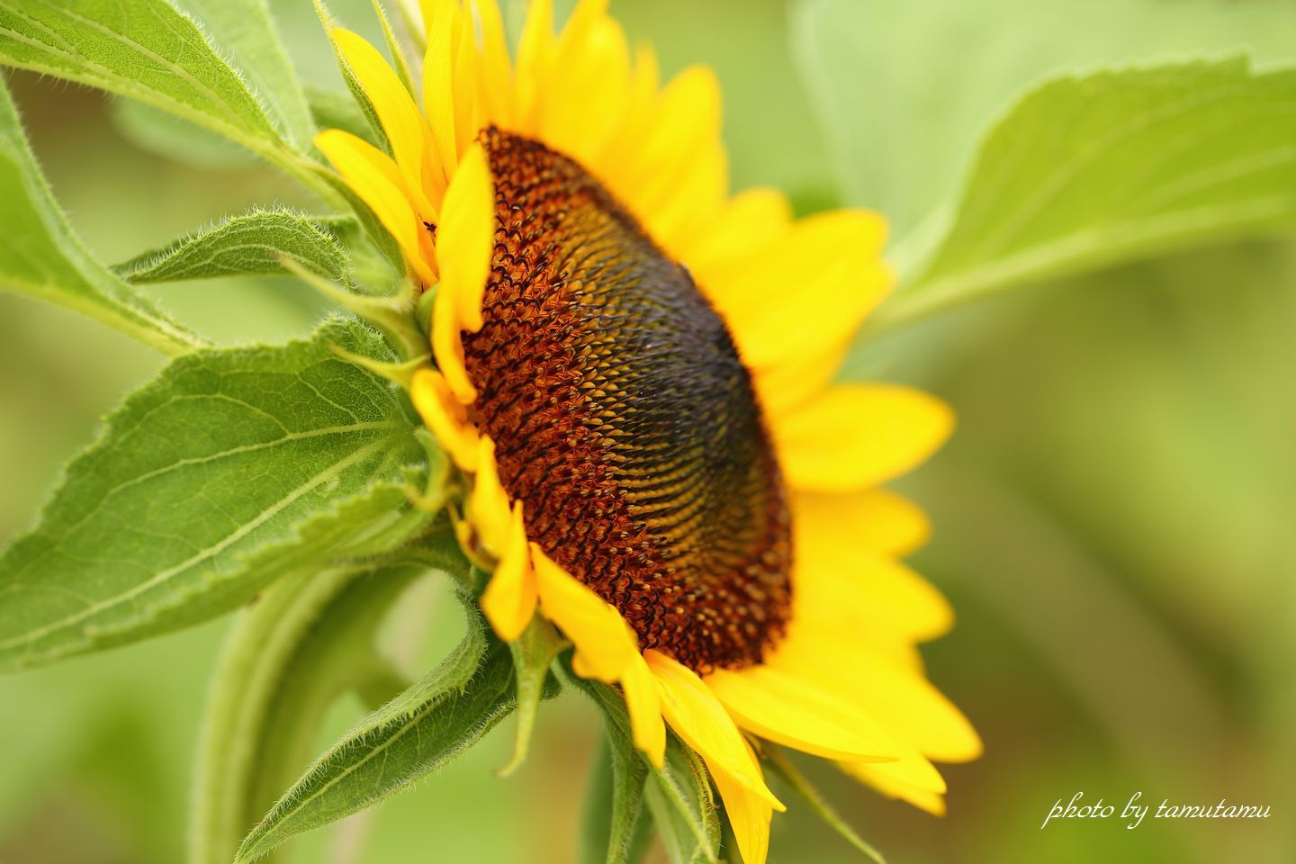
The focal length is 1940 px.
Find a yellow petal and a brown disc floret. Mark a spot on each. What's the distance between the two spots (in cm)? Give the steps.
Yellow petal: at (601, 649), depth ~ 27.6 cm
Brown disc floret: at (626, 416), depth ~ 33.3 cm
Difference in the image plane ~ 3.4 cm
Depth difference = 33.3 - 27.6 = 5.7 cm
Straight-line distance = sqrt(difference in the image plane**2 + depth difference**2) = sqrt(3.4**2 + 5.7**2) = 6.6 cm
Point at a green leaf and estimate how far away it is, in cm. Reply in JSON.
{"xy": [245, 251], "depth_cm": 28.7}
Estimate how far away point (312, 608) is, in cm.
32.4
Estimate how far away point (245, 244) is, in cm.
28.5
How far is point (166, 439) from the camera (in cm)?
27.3
